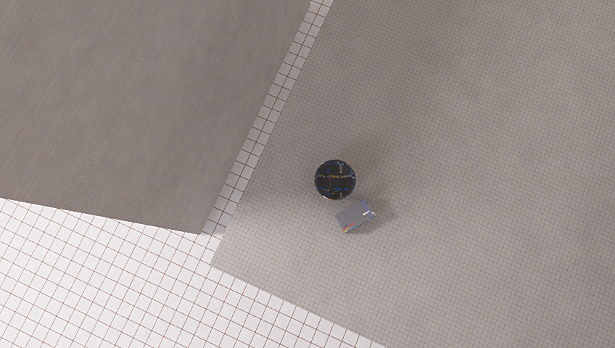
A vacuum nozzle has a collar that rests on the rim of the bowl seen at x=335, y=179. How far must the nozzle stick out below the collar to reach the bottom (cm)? 3.8 centimeters
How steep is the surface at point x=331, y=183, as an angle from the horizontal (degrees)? 0°
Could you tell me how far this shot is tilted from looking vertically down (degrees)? 11°
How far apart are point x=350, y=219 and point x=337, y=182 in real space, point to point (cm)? 8.5 centimeters
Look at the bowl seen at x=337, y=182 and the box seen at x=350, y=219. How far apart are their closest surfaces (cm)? 2.0 centimeters
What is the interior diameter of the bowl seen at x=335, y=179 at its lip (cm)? 7.9 centimeters
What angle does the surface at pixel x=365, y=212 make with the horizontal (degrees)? 0°
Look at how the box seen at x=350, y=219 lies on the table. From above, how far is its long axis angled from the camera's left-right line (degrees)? 29°
